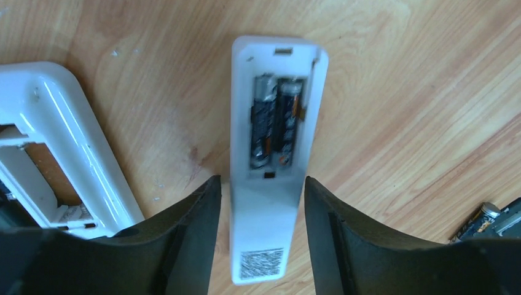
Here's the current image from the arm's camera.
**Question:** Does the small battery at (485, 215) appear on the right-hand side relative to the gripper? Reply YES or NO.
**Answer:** YES

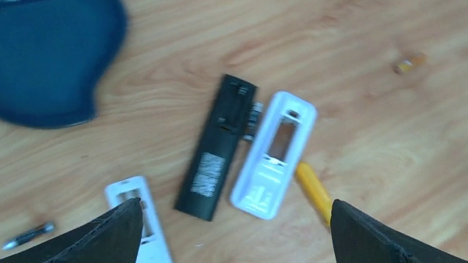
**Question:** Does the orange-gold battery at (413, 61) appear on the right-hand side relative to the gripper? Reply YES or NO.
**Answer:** YES

